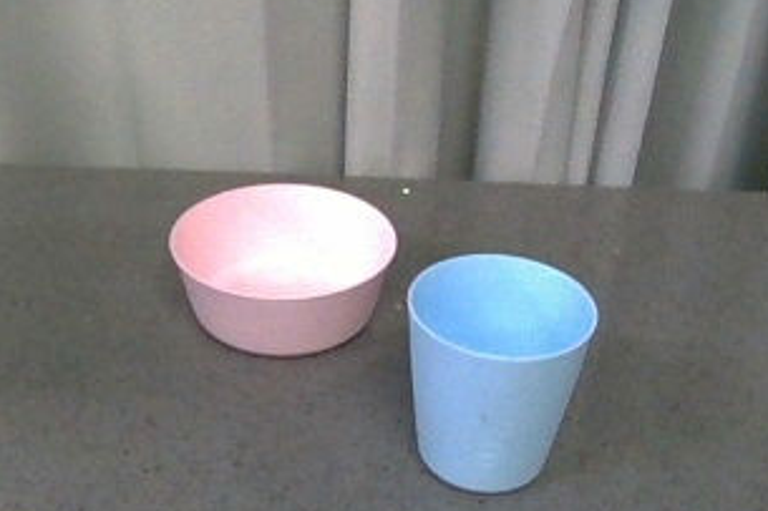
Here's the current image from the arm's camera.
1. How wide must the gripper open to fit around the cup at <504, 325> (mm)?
That'd be about 66 mm.
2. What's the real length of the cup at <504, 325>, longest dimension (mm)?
Best guess, 104 mm.
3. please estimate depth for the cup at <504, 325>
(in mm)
Close to 457 mm.
